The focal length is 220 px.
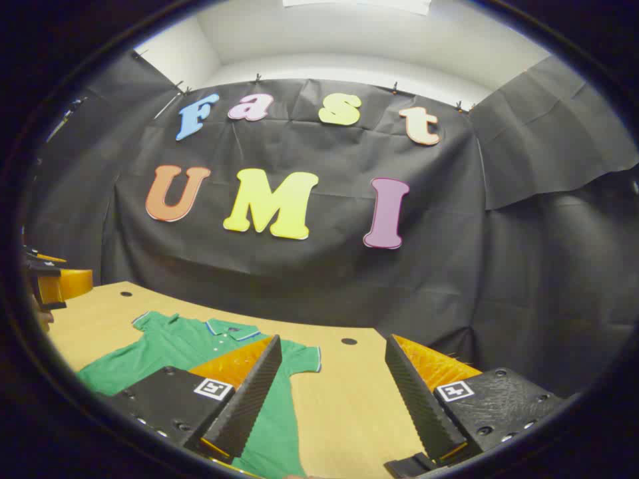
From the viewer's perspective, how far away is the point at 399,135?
0.819 metres

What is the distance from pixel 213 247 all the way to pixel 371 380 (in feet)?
2.375

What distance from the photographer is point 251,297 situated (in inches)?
29.29

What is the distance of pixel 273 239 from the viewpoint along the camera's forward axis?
0.769 m

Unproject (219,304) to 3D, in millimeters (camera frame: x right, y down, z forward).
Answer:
(-396, 283, 736)

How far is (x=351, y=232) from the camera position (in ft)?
2.487

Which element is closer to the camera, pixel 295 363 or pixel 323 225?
pixel 295 363

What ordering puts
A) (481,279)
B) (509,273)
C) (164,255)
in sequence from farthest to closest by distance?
1. (164,255)
2. (481,279)
3. (509,273)

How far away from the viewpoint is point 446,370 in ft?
0.251

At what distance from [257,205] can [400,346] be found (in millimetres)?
765

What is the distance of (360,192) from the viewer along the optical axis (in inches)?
30.81

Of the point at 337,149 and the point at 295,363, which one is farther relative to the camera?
the point at 337,149

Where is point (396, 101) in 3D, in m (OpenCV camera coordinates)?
(0.387, -0.846, 0.855)

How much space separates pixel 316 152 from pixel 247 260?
564 mm

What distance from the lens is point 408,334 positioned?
28.06 inches

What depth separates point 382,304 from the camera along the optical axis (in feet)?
2.509

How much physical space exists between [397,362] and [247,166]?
2.975 ft

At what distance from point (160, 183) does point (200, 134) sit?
0.337m

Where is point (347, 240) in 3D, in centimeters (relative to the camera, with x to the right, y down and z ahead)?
(10.1, 0.4, 76.0)

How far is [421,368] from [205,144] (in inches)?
44.38

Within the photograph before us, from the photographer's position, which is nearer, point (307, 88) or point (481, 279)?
point (481, 279)

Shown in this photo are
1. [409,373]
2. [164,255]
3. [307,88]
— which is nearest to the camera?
[409,373]

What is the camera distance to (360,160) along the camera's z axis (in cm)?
81.9
